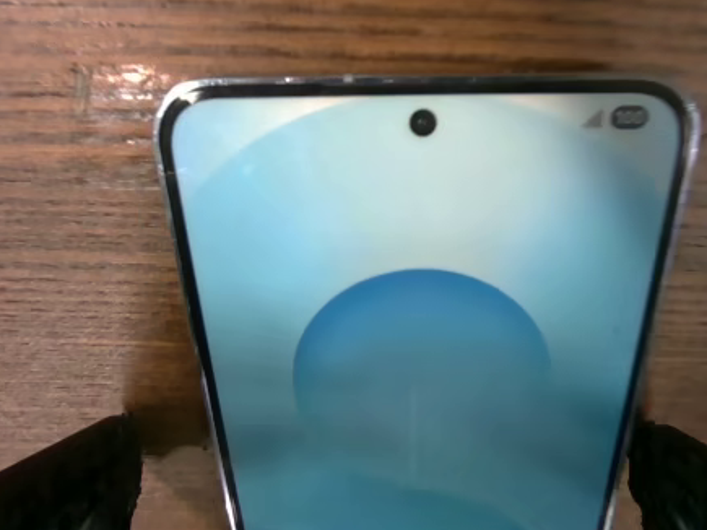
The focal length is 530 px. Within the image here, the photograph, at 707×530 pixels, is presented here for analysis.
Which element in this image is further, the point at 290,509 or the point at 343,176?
the point at 290,509

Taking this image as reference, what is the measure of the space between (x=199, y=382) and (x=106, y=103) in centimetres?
4.8

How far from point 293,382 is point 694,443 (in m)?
0.065

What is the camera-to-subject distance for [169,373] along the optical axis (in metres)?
0.096

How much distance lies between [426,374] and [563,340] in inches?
0.86

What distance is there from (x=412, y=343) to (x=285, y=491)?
0.038 m

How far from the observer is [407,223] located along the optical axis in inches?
2.88

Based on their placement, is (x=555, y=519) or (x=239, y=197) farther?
(x=555, y=519)

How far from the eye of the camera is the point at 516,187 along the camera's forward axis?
0.229 feet

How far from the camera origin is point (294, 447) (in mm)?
91

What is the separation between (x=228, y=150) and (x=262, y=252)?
0.049 feet

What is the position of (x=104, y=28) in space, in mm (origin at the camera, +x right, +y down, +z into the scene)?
(-33, -32, 73)

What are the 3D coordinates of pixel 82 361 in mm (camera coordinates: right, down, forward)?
(-47, 17, 96)

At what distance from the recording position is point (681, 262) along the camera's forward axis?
82 millimetres

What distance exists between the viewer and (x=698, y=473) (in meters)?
0.075

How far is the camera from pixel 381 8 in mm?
70

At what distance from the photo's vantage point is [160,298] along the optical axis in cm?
9.0

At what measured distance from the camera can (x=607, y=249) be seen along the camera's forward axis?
0.073 metres

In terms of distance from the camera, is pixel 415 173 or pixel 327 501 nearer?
pixel 415 173

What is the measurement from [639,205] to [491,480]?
0.053 metres

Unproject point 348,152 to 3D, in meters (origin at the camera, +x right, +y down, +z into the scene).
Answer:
(-0.001, -0.015, 0.070)
